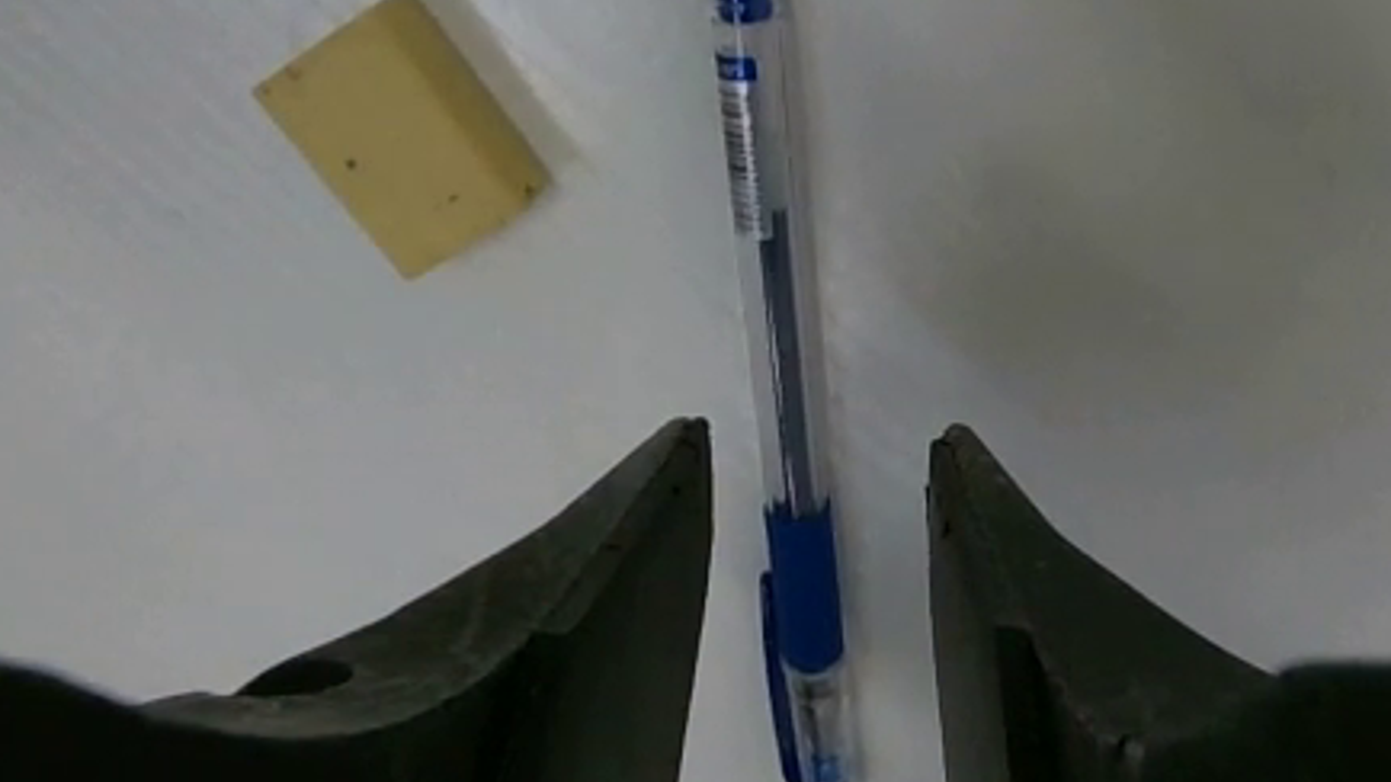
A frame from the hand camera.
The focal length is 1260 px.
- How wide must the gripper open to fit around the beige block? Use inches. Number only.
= 1.2
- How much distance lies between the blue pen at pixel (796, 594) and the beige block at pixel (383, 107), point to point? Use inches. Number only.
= 3.7
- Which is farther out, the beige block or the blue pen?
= blue pen
